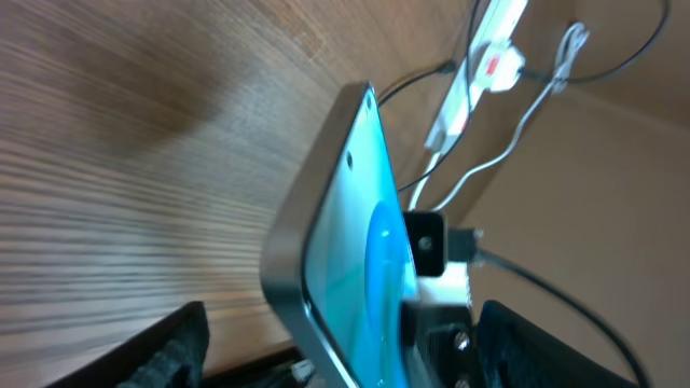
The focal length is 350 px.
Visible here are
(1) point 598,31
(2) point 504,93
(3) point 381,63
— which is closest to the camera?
(3) point 381,63

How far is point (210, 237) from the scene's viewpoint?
0.913 feet

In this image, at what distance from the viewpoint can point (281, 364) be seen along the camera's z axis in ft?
1.64

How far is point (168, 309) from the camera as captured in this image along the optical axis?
289mm

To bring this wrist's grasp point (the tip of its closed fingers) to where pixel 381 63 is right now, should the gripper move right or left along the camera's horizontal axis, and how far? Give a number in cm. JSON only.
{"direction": "right", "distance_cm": 3.3}

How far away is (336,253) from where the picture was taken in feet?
0.23

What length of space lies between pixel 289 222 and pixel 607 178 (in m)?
0.93

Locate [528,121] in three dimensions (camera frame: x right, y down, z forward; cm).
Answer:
(44.9, -18.1, 85.3)

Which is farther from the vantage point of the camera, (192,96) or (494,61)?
(494,61)

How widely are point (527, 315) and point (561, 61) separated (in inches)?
22.18

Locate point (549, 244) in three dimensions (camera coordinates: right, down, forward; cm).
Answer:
(46.9, 11.4, 80.0)

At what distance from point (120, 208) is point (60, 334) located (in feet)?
0.33

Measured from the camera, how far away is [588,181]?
789 millimetres

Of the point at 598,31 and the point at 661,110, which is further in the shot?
the point at 661,110

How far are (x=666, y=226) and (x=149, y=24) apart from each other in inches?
36.96

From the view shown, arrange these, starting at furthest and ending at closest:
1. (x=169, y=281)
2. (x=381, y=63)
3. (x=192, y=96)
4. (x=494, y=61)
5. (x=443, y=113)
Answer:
(x=443, y=113) > (x=494, y=61) > (x=381, y=63) > (x=169, y=281) > (x=192, y=96)

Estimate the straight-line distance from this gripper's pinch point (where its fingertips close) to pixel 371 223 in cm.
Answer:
2.7

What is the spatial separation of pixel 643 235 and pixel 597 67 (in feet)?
1.22

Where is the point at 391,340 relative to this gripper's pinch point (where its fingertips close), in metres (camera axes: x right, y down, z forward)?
(0.015, 0.012, 0.013)

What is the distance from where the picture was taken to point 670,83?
669 mm

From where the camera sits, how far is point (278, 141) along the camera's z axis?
27.6 centimetres

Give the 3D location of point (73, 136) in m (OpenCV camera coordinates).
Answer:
(-0.135, -0.029, 0.171)

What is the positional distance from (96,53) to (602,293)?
0.92 m

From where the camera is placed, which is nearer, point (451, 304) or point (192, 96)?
point (451, 304)

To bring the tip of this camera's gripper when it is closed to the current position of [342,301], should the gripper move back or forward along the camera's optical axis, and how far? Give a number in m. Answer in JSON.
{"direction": "back", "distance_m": 0.025}

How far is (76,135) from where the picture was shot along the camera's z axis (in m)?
0.17

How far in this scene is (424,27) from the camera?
0.33m
